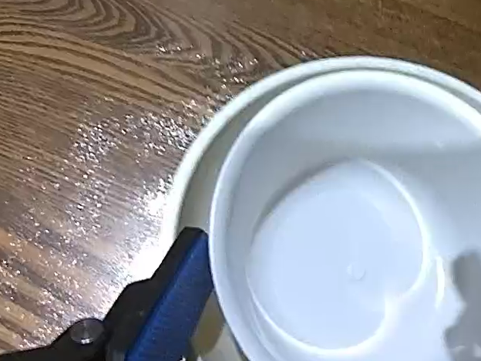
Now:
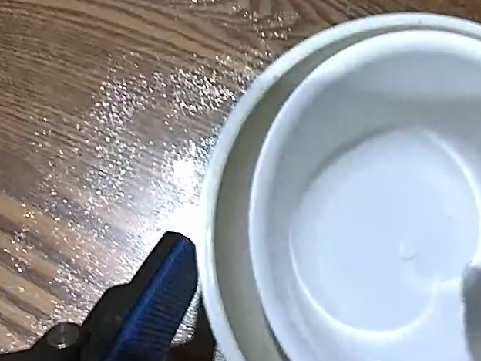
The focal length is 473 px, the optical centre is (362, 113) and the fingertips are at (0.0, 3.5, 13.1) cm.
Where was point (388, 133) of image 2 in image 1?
[335, 166]
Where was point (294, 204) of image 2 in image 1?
[249, 234]
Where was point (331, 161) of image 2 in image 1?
[284, 195]
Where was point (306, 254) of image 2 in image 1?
[262, 281]
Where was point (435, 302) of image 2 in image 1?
[388, 319]
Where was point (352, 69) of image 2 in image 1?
[300, 106]
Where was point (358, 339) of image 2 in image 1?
[319, 355]
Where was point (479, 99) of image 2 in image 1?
[421, 133]
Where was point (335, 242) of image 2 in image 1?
[288, 265]
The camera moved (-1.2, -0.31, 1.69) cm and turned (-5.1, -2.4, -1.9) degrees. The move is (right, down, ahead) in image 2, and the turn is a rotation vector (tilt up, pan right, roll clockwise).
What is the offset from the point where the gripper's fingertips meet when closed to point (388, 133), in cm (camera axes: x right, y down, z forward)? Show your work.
In image 1: (335, 166)
Lens distortion: small
Corrected for the turn = (335, 166) rotated by (5.1, 2.4, 1.9) degrees = (354, 123)
Shift in x = 354 - 388 = -34 px
Pixels from centre = 354 - 362 = -8 px
Depth = (focal length × move right - pixels from centre × move ahead) / shift = (473 × (-1.2) - (-8) × 1.69) / (-34) = (-567.6 - (-13.52)) / (-34) = -554.08 / (-34) = 16.3 cm
Right of the camera = (x - centre x) × depth / focal length = (388 - 362) × 16.3 / 473 = 0.9 cm
Down from the camera = (y - centre y) × depth / focal length = (133 - 113) × 16.3 / 473 = 0.7 cm
Offset = (right, down, depth) - fingertips = (0.9, 0.7, 16.3) - (0.0, 3.5, 13.1) = (0.9, -2.8, 3.2) cm
Between the fingers? no
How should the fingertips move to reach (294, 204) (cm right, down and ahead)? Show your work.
In image 1: (249, 234)
Lens distortion: too large to triangulate
Depth ≈ 14.0 cm
Right of the camera = (x - centre x) × depth / focal length = (294 - 362) × 14.0 / 473 = -2.0 cm
Down from the camera = (y - centre y) × depth / focal length = (204 - 113) × 14.0 / 473 = 2.7 cm
Offset = (right, down, depth) - fingertips = (-2.0, 2.7, 14.0) - (0.0, 3.5, 13.1) = (-2.0, -0.8, 0.9) cm
Between the fingers? maybe
